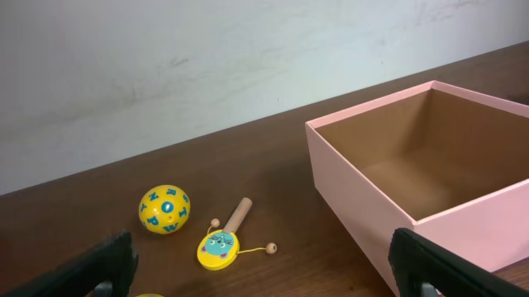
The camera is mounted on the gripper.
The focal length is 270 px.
Measured left/right from the fingertips, the one-eyed yellow ball seen at column 164, row 210 sits 123 millimeters to the left.
Measured sideways from the fingers, the position of the wooden handle is 35 millimeters to the left.
The wooden handle lies ahead of the gripper tips, along the gripper axis, by 199 millimeters.
For the fingertips to be even with the one-eyed yellow ball seen at column 164, row 210, the arm must advance 190 millimeters.
